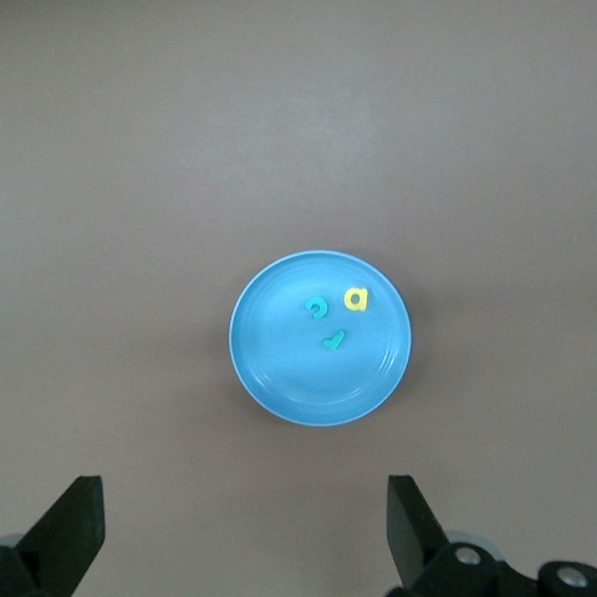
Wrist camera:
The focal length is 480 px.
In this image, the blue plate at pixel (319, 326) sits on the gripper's right.
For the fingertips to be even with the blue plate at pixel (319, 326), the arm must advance 38 centimetres.
